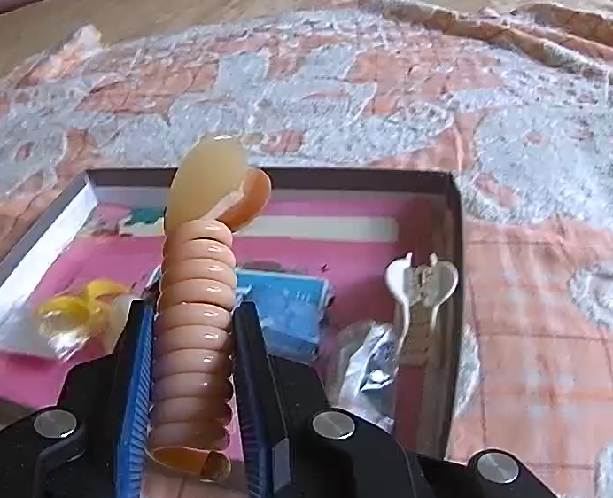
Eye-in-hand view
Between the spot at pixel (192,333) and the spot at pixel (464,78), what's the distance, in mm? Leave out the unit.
530

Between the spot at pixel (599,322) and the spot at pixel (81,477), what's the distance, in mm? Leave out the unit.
306

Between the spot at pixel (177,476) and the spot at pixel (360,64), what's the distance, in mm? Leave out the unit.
504

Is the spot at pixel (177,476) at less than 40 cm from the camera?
Yes.

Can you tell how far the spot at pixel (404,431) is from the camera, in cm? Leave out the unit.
26.3

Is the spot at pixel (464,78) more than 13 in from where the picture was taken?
Yes.

